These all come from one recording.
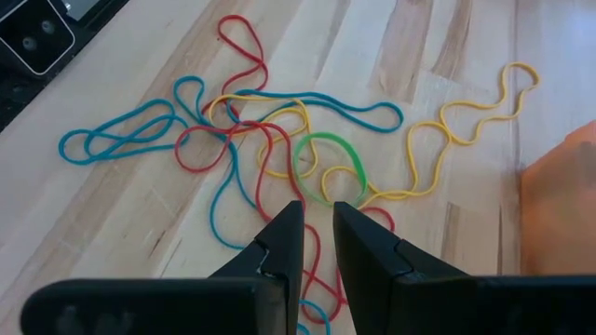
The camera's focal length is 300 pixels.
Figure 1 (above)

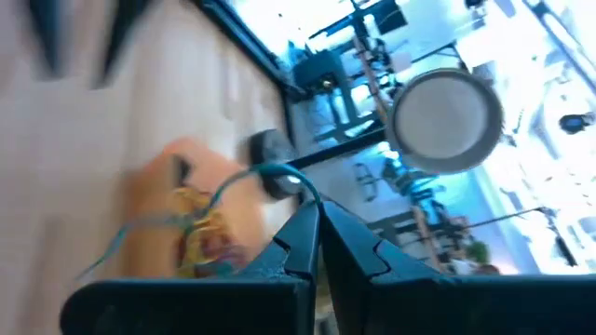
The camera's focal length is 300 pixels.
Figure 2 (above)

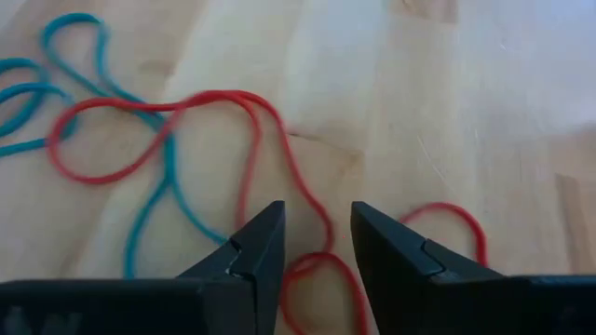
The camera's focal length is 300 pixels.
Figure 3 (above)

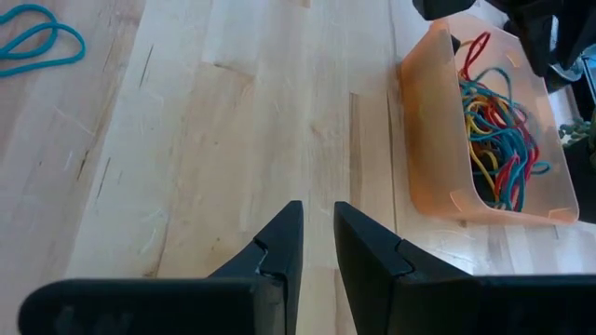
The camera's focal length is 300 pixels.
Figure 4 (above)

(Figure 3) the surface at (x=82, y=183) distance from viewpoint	10.9cm
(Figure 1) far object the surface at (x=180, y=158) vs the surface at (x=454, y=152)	the surface at (x=454, y=152)
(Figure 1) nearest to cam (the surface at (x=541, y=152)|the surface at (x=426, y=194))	the surface at (x=426, y=194)
